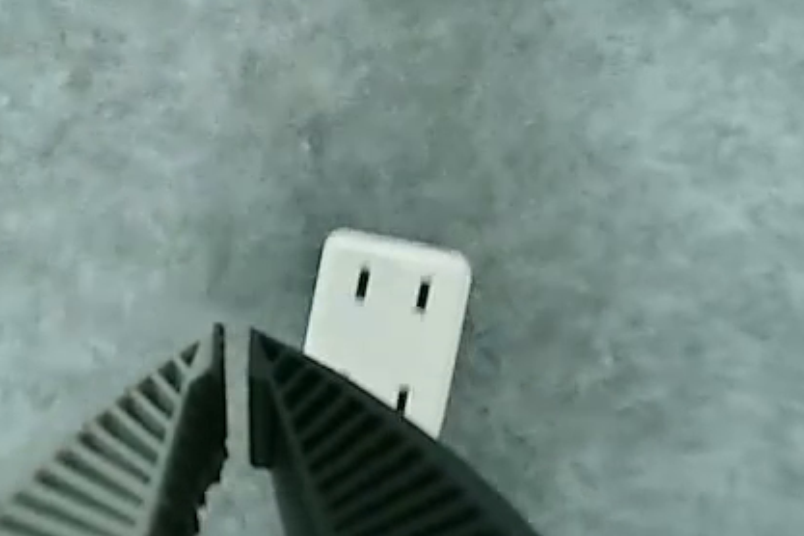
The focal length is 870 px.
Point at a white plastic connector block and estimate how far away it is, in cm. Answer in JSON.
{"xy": [390, 301], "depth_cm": 16.9}
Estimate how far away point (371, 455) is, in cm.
10.0
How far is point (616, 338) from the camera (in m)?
0.196
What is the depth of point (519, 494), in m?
0.188
